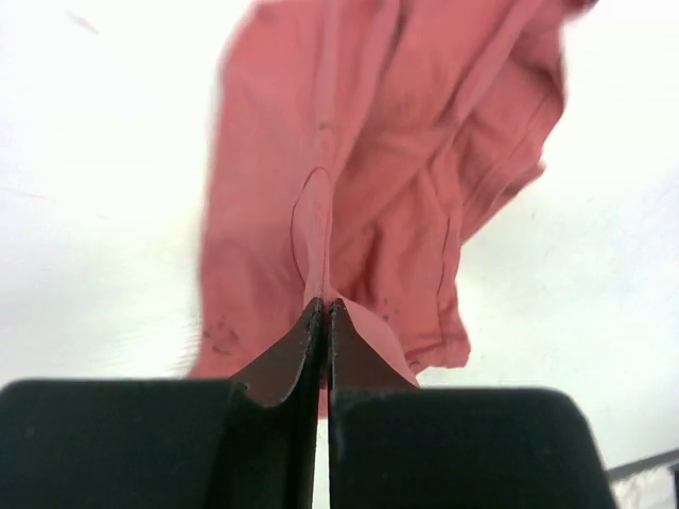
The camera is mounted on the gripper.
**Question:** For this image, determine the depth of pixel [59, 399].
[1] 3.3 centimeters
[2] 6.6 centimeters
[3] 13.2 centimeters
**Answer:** 1

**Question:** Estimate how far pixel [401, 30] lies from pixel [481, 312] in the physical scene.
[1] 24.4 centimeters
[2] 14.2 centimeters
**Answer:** 1

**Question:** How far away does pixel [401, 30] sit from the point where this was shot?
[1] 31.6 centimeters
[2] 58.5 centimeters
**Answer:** 1

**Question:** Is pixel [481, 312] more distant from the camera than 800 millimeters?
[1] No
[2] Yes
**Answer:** 1

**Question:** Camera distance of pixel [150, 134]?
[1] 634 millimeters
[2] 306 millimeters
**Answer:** 2

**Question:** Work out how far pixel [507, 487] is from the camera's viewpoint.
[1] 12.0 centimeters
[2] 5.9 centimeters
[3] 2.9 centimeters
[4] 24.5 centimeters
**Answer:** 3

